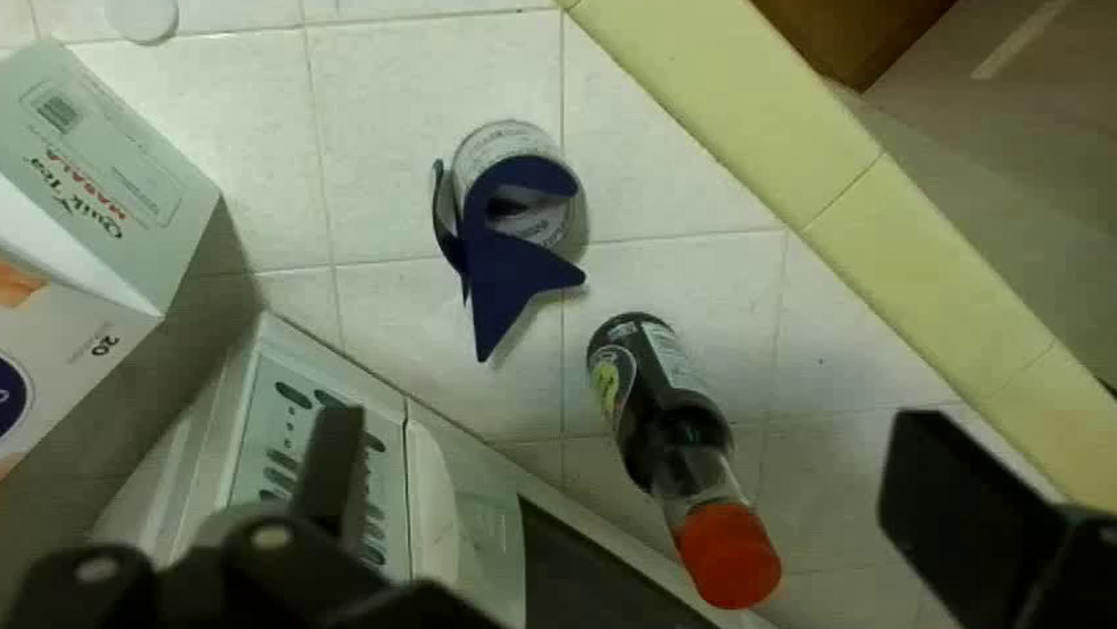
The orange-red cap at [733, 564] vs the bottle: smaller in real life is the orange-red cap.
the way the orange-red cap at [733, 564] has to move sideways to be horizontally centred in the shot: left.
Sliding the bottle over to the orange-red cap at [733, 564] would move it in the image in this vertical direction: down.
